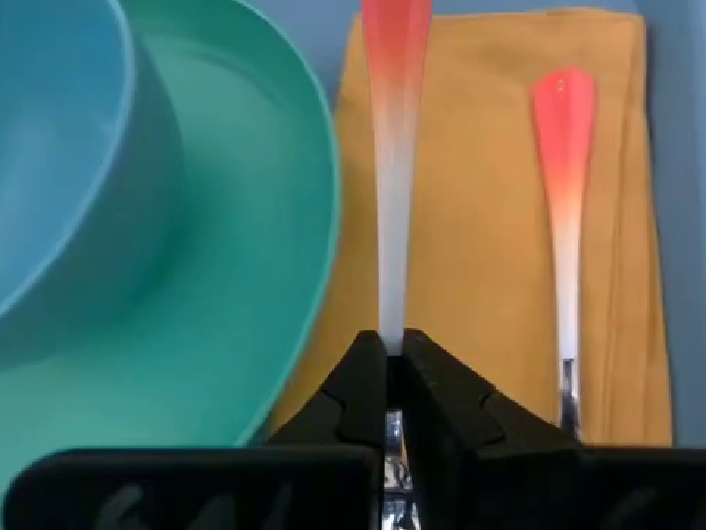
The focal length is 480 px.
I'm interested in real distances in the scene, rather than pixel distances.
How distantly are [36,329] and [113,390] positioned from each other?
0.067 metres

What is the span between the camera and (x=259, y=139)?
7.75 inches

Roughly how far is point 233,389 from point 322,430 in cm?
11.5

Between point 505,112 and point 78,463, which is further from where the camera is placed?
point 505,112

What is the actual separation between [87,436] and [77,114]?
0.131m

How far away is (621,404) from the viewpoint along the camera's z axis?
139 mm

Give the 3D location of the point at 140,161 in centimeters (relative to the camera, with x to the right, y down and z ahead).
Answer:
(-6.0, -2.9, 13.2)

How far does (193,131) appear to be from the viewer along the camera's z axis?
20.9cm

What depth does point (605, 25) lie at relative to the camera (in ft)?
0.589

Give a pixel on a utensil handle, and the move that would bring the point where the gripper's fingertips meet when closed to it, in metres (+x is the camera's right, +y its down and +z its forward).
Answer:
[393,133], offset (0.001, -0.048, -0.004)

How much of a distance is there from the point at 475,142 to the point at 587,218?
4.9 cm

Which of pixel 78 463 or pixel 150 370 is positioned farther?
pixel 150 370

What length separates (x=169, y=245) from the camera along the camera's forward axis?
0.639ft

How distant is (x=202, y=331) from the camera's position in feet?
0.600

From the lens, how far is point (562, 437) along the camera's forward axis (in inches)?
2.37

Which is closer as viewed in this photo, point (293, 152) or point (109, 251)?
point (109, 251)

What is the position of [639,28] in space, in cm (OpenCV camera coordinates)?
(10.5, -8.7, 17.6)

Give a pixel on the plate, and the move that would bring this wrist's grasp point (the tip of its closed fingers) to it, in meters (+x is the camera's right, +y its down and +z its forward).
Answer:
(236, 295), offset (-0.053, -0.008, 0.073)

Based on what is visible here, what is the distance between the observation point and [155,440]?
17.3cm

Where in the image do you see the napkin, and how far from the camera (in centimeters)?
(486,221), 16.9 centimeters
